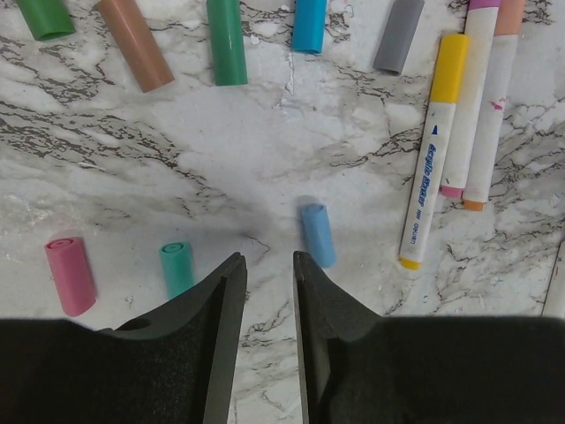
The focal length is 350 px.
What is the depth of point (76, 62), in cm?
12.0
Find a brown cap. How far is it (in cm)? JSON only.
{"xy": [122, 15], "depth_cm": 11.2}
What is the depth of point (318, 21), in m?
0.134
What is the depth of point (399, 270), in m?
0.210
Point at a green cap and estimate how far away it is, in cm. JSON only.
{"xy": [175, 255], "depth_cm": 15.0}
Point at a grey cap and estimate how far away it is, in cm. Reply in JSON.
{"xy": [403, 19], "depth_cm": 14.8}
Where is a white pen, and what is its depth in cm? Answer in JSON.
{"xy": [454, 48], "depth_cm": 16.1}
